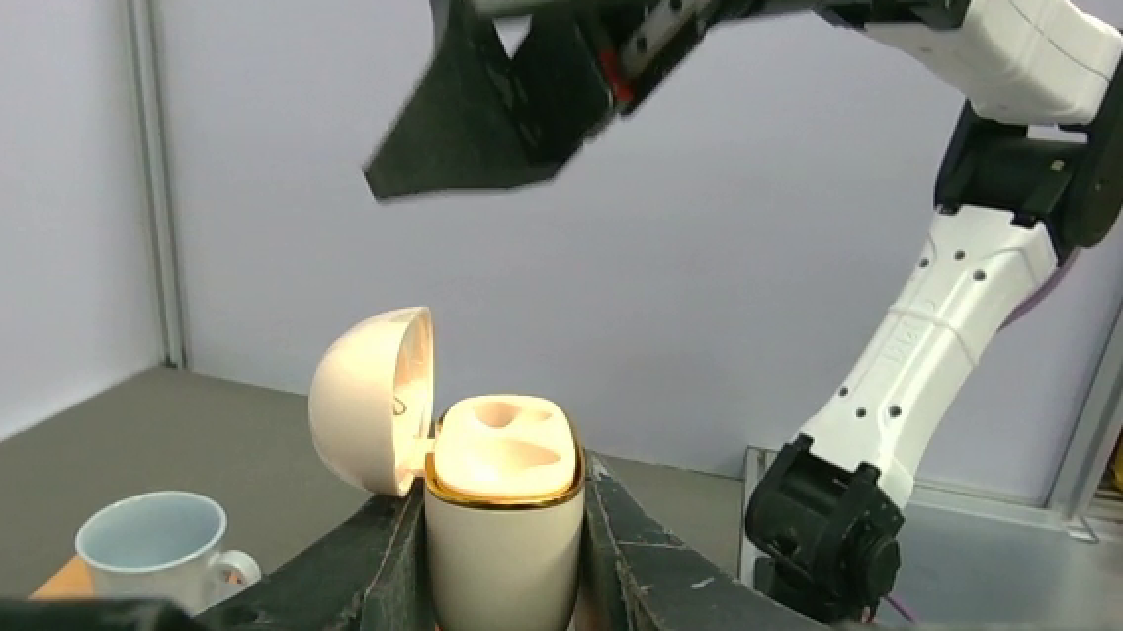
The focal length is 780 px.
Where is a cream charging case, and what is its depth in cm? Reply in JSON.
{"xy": [497, 463], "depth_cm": 11.2}
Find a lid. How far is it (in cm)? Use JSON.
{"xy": [374, 378], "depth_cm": 10.4}
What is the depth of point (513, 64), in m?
0.302
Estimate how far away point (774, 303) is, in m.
0.767
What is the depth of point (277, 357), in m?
0.967
